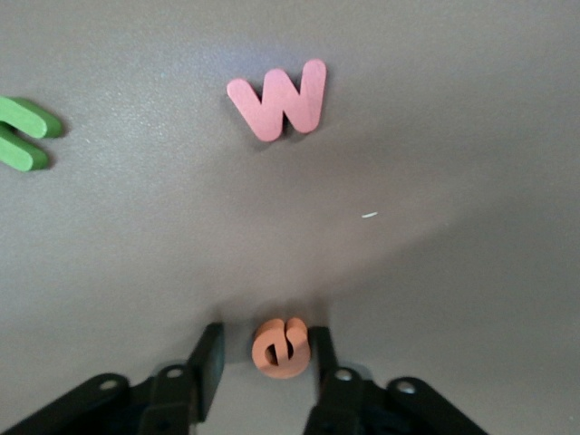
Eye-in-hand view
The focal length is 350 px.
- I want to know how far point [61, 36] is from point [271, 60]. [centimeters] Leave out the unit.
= 8
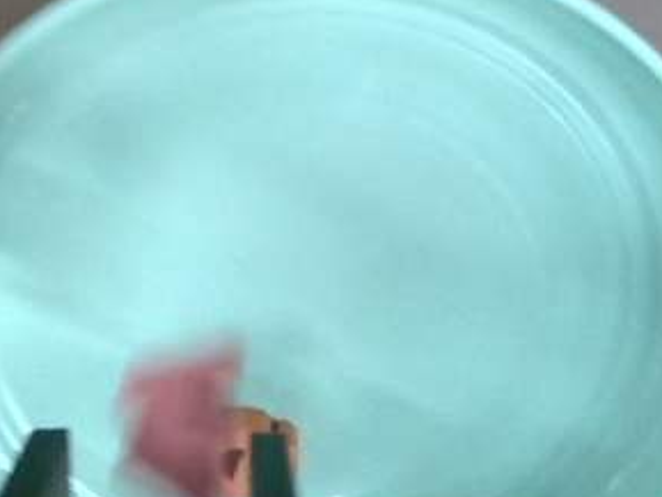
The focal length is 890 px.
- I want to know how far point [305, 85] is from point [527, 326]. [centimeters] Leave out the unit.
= 8
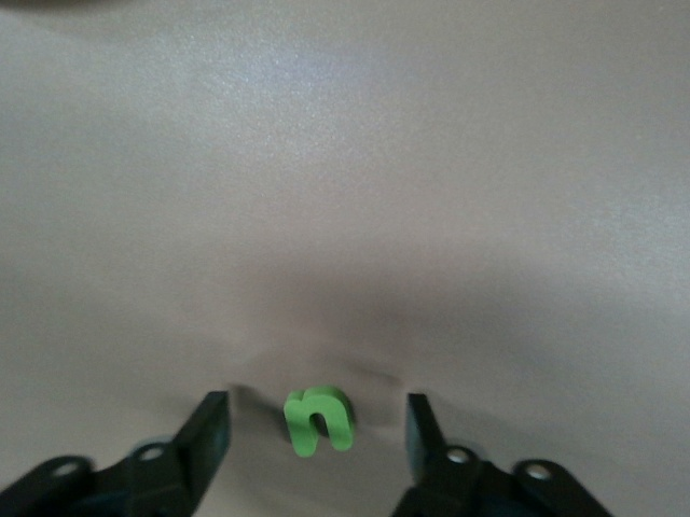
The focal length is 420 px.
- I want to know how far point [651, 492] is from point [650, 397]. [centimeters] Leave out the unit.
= 4
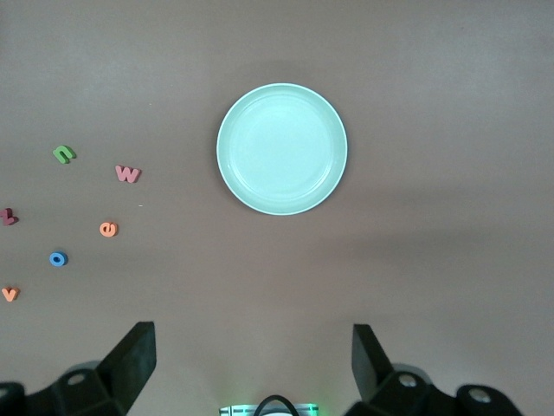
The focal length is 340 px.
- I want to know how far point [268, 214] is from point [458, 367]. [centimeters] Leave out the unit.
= 48
